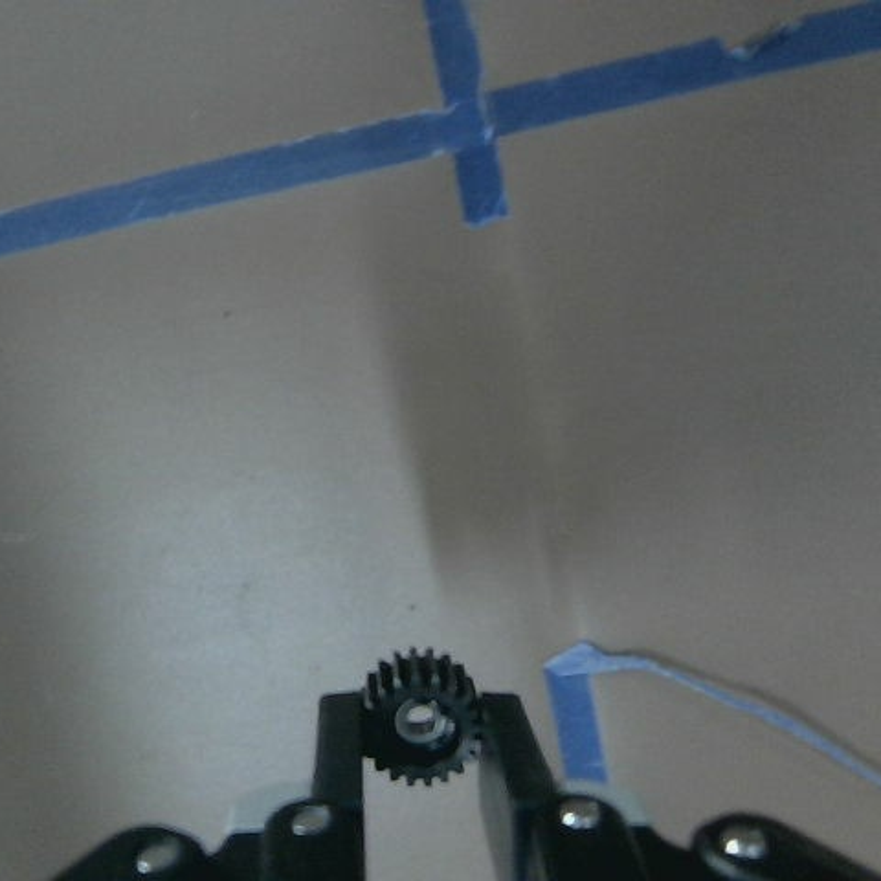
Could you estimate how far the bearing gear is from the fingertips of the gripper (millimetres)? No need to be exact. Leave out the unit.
10
